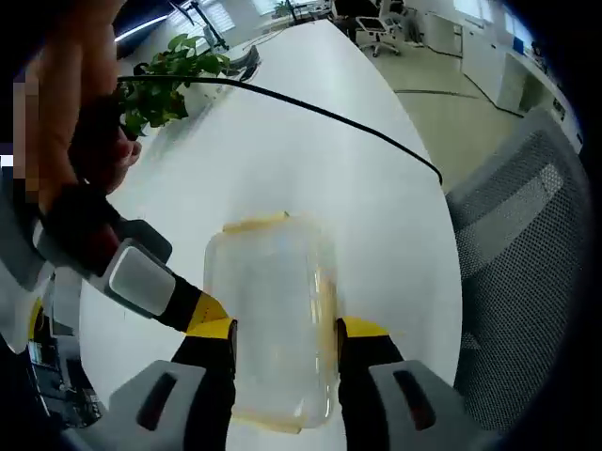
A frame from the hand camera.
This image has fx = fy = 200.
- the white table at (310, 160) z distance from camera (cm): 27.0
- the surface at (314, 75) z distance from camera (cm): 38.4
- the surface at (466, 259) z distance from camera (cm): 16.9
- the green plant at (160, 89) z distance from camera (cm): 33.8
- the surface at (337, 189) z distance from camera (cm): 23.8
- the surface at (307, 213) z distance from camera (cm): 23.7
- the surface at (347, 279) observed depth (cm): 19.3
- farther from viewpoint the surface at (406, 103) vs the surface at (231, 116): surface at (406, 103)
